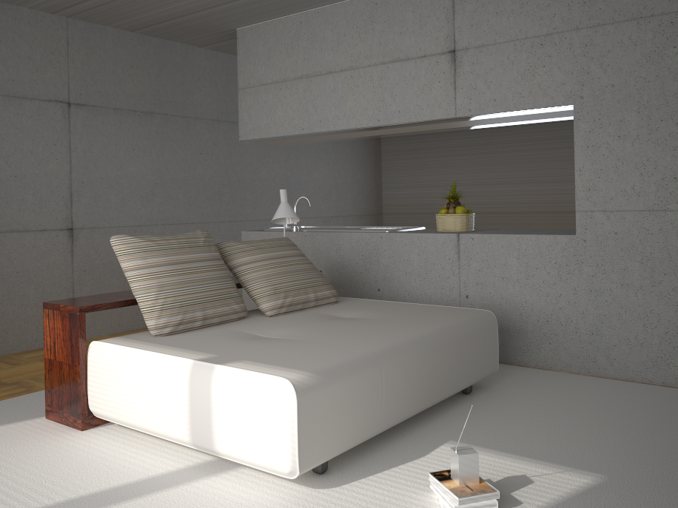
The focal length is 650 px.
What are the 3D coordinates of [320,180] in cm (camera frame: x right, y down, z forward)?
(-26, -106, 934)

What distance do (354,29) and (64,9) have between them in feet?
8.88

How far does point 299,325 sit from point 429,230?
234cm

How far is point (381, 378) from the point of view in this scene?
341cm

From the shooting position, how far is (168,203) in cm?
720

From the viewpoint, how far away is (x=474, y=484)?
9.23 feet

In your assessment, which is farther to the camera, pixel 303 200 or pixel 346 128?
pixel 303 200

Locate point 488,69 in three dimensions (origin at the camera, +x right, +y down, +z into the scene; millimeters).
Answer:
(1178, -1460, 5096)

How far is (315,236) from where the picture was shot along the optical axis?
627 centimetres

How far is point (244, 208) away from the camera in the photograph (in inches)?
320

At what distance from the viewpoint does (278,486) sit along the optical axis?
3050 mm

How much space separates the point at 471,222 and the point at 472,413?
84.0 inches

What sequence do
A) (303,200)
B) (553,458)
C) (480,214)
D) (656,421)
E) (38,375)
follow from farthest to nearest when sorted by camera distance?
(480,214) > (303,200) > (38,375) > (656,421) > (553,458)

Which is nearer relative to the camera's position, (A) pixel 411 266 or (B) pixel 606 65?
(B) pixel 606 65

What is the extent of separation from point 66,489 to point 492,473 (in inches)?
77.5

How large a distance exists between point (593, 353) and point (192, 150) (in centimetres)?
478

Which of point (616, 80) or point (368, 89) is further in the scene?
point (368, 89)

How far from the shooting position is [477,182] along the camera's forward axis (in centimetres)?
962

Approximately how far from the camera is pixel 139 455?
11.3 ft

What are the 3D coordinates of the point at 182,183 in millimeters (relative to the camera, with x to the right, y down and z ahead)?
(-1774, -804, 7340)

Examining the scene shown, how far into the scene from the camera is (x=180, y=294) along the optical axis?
400 centimetres

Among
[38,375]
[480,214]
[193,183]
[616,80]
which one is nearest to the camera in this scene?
[616,80]

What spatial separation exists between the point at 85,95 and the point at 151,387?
13.0 ft
